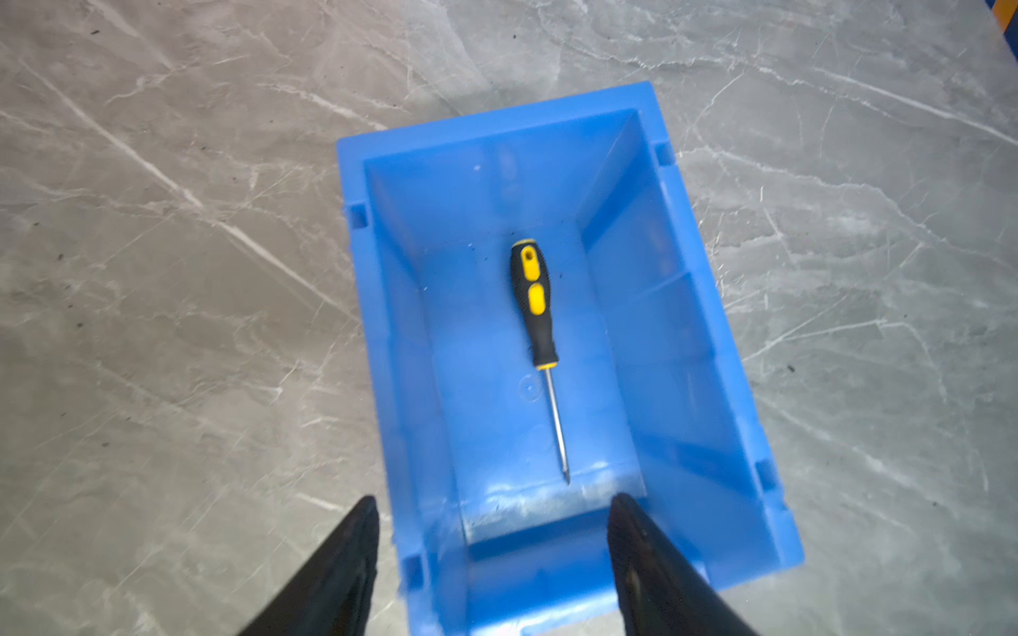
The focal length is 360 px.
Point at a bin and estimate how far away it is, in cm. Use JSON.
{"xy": [560, 173], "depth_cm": 20.8}
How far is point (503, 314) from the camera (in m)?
0.26
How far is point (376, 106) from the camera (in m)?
0.29
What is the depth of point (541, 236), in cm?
27.3
